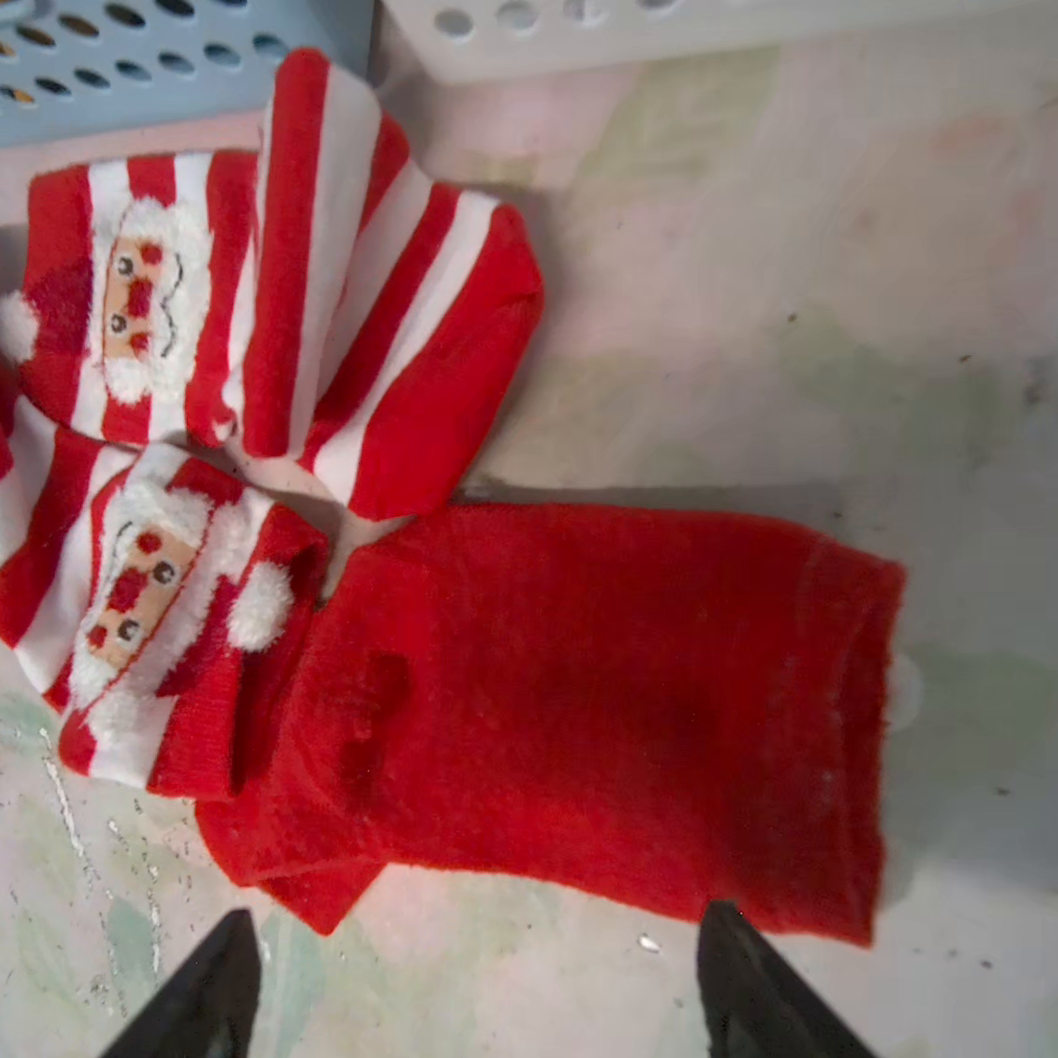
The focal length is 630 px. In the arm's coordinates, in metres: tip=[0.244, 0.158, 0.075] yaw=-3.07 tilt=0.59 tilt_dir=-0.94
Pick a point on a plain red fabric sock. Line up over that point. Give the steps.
Plain red fabric sock: pixel (586, 695)
Going straight down, the gripper lands at: (535, 825)
Error right in the picture: about 0.011 m
Error up in the picture: about 0.027 m
Picture right, in the arm's axes = (cos(yaw), sin(yaw)) = (cos(-3.07), sin(-3.07)) = (-0.997, -0.072)
Picture up, in the arm's axes = (-sin(yaw), cos(yaw)) = (0.072, -0.997)
Move = error right * picture right + error up * picture up = 0.011 * (-0.997, -0.072) + 0.027 * (0.072, -0.997) = (-0.009, -0.028) m
Target = tip + move = (0.244, 0.158) + (-0.009, -0.028) = (0.235, 0.130) m
Distance to move = sqrt((-0.009)^2 + (-0.028)^2) = 0.029 m
Lined up to begin with (within 0.02 m)? 0.029 >= 0.02, so no
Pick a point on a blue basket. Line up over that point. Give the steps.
Blue basket: pixel (25, 71)
Going straight down, the gripper lands at: (535, 825)
Error right in the picture: about -0.137 m
Error up in the picture: about 0.179 m
Picture right, in the arm's axes = (cos(yaw), sin(yaw)) = (cos(-3.07), sin(-3.07)) = (-0.997, -0.072)
Picture up, in the arm's axes = (-sin(yaw), cos(yaw)) = (0.072, -0.997)
Move = error right * picture right + error up * picture up = -0.137 * (-0.997, -0.072) + 0.179 * (0.072, -0.997) = (0.149, -0.169) m
Target = tip + move = (0.244, 0.158) + (0.149, -0.169) = (0.393, -0.011) m
Distance to move = sqrt(0.149^2 + (-0.169)^2) = 0.225 m
Lined up to begin with (within 0.02 m)? 0.225 >= 0.02, so no
